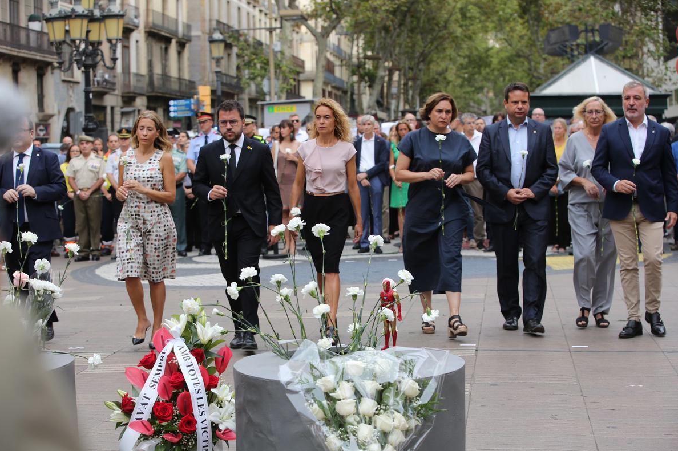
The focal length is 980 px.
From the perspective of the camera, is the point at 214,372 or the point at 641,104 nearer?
the point at 214,372

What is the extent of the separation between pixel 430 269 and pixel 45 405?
7306 mm

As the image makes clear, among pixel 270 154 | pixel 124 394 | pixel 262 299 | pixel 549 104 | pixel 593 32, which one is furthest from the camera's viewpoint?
pixel 593 32

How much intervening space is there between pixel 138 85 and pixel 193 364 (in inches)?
2011

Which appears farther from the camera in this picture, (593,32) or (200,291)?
(593,32)

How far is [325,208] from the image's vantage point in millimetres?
8289

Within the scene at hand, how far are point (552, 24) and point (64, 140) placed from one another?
2958 cm

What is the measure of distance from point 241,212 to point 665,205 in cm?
353

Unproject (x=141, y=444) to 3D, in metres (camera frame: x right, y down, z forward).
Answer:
(-0.87, 0.97, 4.36)

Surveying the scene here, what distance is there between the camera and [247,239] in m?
8.00

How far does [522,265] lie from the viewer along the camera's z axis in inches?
539

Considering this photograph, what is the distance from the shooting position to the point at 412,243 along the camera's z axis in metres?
8.54

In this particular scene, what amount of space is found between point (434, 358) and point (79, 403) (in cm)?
309

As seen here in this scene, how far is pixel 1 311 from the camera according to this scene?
1310mm

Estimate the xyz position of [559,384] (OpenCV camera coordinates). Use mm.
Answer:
(1450, 1046, 6487)

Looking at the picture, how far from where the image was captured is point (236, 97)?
69948 millimetres

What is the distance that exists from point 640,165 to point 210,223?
3583mm

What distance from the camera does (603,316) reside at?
8.76 metres

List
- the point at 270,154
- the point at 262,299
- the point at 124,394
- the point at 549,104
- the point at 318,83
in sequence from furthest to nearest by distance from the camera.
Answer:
the point at 318,83 → the point at 549,104 → the point at 262,299 → the point at 270,154 → the point at 124,394

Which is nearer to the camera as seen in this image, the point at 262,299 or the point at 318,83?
the point at 262,299

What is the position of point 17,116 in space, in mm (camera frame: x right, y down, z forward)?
(-475, -162, 1456)

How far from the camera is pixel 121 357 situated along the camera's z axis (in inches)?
305

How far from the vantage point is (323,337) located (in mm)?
4402
